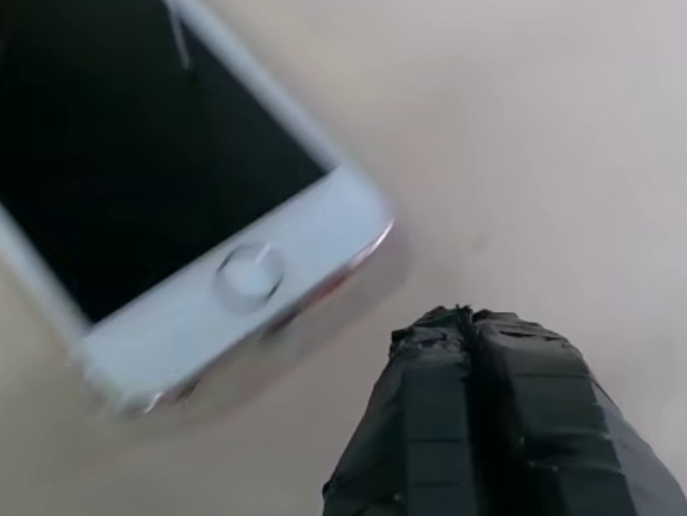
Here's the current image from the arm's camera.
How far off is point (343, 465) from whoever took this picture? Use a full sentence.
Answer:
The distance from the camera to point (343, 465) comes out to 0.067 m.
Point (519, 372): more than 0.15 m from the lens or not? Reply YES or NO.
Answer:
NO.
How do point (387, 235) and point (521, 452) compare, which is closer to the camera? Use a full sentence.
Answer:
Looking at point (387, 235) and point (521, 452), what sits nearer the lens is point (521, 452).
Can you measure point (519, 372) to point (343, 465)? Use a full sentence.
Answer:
Measured point to point, point (519, 372) and point (343, 465) are 0.021 m apart.
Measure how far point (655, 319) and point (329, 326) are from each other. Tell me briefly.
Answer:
The estimated distance from point (329, 326) to point (655, 319) is 0.065 m.
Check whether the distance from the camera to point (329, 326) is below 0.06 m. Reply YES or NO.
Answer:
NO.
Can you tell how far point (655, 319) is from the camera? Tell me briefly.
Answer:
Point (655, 319) sits 0.128 m from the camera.
